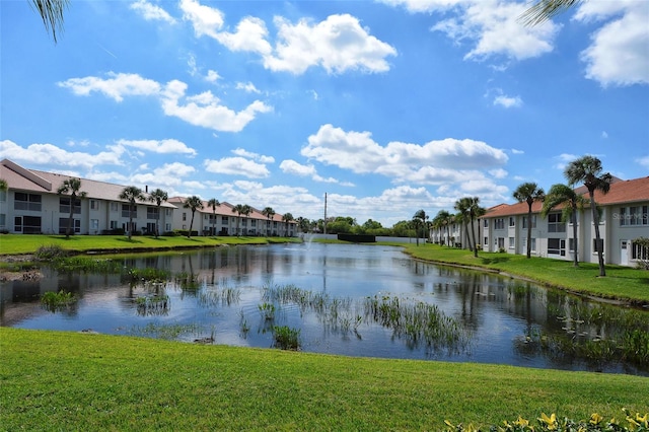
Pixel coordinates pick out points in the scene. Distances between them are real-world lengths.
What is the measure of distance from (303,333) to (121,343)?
22.5ft

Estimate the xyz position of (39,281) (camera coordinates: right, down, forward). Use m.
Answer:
(-16.92, 3.88, 25.27)

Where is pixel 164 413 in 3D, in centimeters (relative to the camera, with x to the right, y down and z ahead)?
(-226, 279, 604)

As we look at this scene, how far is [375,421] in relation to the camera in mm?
6035

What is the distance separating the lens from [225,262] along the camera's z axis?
4522 cm

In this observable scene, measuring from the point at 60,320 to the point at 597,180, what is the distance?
110 feet

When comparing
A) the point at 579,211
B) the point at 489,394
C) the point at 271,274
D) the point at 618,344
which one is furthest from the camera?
the point at 579,211

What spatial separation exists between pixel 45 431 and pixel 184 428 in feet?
5.74

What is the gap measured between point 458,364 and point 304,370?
4394mm

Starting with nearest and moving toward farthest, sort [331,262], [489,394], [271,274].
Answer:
[489,394]
[271,274]
[331,262]

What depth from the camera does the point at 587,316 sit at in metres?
19.4

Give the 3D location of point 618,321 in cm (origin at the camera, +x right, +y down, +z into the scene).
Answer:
(1279, 462, 1856)

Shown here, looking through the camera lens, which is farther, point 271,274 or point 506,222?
point 506,222

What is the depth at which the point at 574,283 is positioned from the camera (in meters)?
29.2

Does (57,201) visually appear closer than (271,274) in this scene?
No

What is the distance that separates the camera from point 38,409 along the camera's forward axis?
19.8 feet

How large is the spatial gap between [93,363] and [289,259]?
151 ft

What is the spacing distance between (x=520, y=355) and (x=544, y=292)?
1671 centimetres

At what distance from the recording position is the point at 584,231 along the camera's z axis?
40.3 m

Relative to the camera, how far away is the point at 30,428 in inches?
218

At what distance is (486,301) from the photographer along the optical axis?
24062mm

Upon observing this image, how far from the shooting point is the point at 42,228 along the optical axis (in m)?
56.2

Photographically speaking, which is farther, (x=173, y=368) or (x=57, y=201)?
(x=57, y=201)
